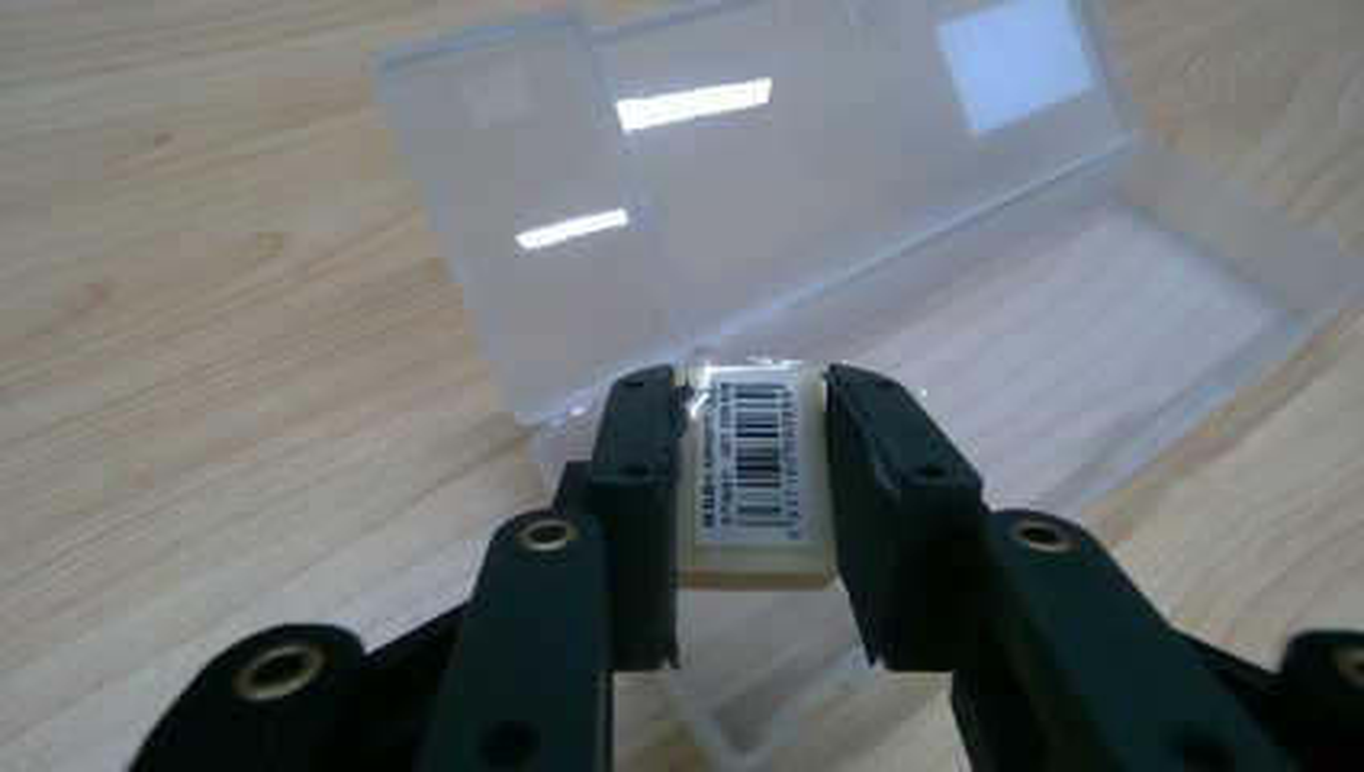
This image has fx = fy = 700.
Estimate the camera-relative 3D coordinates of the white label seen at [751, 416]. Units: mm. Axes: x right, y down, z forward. (10, 5, 106)
